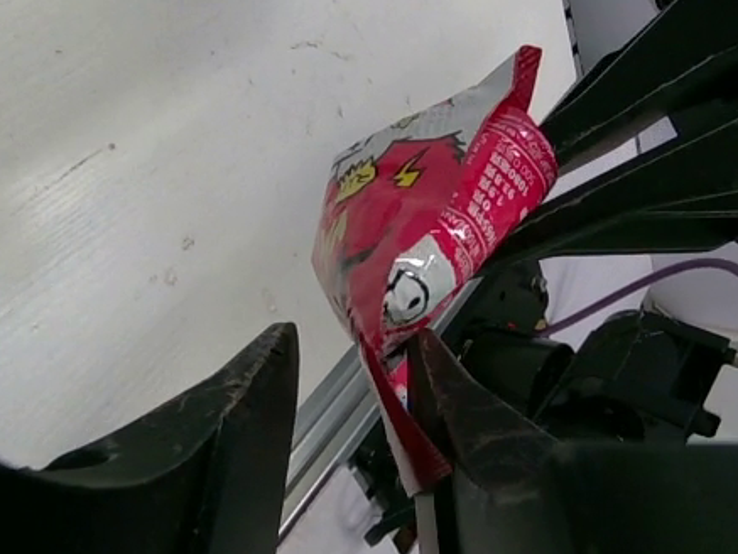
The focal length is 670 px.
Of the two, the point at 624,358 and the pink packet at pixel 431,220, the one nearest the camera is the pink packet at pixel 431,220.
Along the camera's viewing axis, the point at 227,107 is 269 millimeters out.
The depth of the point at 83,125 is 226 millimeters.
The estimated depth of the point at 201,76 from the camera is 257 millimeters.
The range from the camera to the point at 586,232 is 133 millimeters.
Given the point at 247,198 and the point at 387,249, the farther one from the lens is the point at 247,198.
